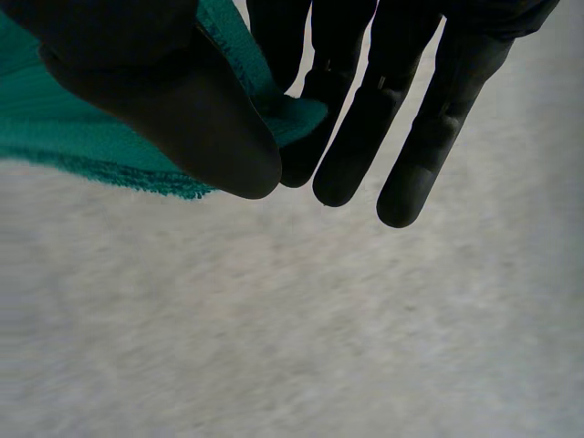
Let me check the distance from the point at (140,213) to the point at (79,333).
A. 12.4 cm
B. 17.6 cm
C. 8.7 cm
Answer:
B. 17.6 cm
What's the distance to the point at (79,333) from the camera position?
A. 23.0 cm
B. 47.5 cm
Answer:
B. 47.5 cm
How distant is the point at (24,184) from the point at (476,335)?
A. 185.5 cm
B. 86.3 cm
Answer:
B. 86.3 cm
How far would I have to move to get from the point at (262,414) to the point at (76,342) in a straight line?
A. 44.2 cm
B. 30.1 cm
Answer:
B. 30.1 cm
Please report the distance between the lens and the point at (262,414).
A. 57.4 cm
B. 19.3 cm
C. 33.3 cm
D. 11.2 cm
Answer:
A. 57.4 cm
